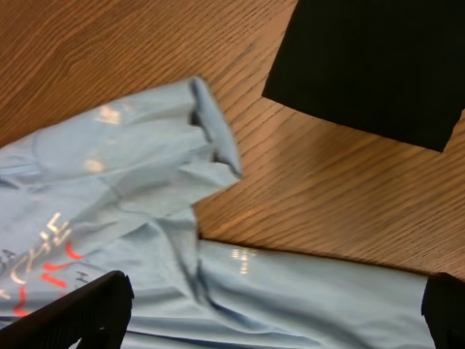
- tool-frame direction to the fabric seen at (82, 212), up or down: down
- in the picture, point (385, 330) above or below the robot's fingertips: below
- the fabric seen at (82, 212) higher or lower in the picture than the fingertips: higher
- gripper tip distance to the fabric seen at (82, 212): 30cm
